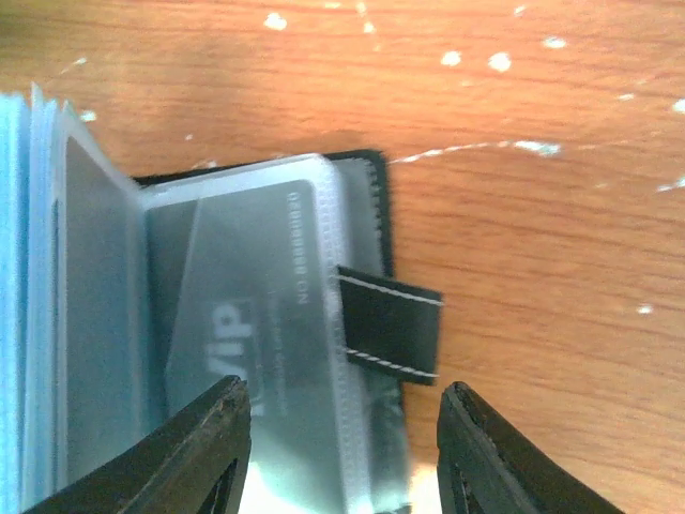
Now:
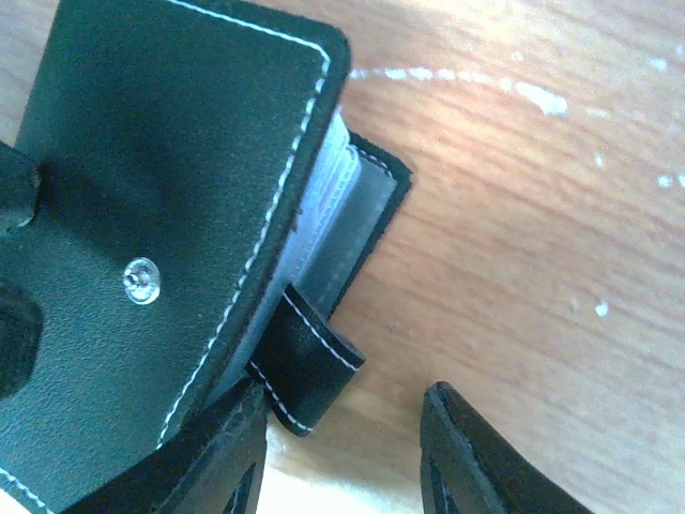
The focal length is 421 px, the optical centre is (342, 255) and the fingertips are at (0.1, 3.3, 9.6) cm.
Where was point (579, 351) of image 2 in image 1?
[638, 351]
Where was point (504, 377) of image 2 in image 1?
[576, 389]
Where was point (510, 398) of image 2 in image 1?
[586, 408]
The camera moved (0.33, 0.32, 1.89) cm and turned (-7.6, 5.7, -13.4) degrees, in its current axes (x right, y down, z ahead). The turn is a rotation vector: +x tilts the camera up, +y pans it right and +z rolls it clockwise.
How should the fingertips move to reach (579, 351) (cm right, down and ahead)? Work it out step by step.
Match in image 1: (638, 351)
Lens distortion: small
Without the rotation = (638, 351) rotated by (7.6, -5.7, 13.4) degrees = (551, 346)
Shift in x = 551 − 579 = -28 px
Pixels from centre = 551 − 342 = 209 px
Depth = (focal length × move right − pixels from centre × move ahead) ÷ shift = (421 × 0.33 − 209 × 1.89) ÷ (-28) = (138.93 − 395.01) ÷ (-28) = -256.08 ÷ (-28) = 9.1 cm
Right of the camera = (x − centre x) × depth ÷ focal length = (579 − 342) × 9.1 ÷ 421 = 5.1 cm
Down from the camera = (y − centre y) × depth ÷ focal length = (351 − 255) × 9.1 ÷ 421 = 2.1 cm
From the fingertips = (right, down, depth) − fingertips = (5.1, 2.1, 9.1) − (0.1, 3.3, 9.6) = (5.0, -1.2, -0.5) cm
Is that point where the fingertips would close? no
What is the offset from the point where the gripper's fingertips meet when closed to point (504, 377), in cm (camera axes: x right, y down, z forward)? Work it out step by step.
Match in image 1: (576, 389)
Lens distortion: small
Without the rotation = (576, 389) rotated by (7.6, -5.7, 13.4) degrees = (489, 367)
Shift in x = 489 − 504 = -15 px
Pixels from centre = 489 − 342 = 147 px
Depth = (focal length × move right − pixels from centre × move ahead) ÷ shift = (421 × 0.33 − 147 × 1.89) ÷ (-15) = (138.93 − 277.83) ÷ (-15) = -138.9 ÷ (-15) = 9.3 cm
Right of the camera = (x − centre x) × depth ÷ focal length = (504 − 342) × 9.3 ÷ 421 = 3.6 cm
Down from the camera = (y − centre y) × depth ÷ focal length = (377 − 255) × 9.3 ÷ 421 = 2.7 cm
From the fingertips = (right, down, depth) − fingertips = (3.6, 2.7, 9.3) − (0.1, 3.3, 9.6) = (3.5, -0.6, -0.3) cm
Is that point where the fingertips would close? maybe
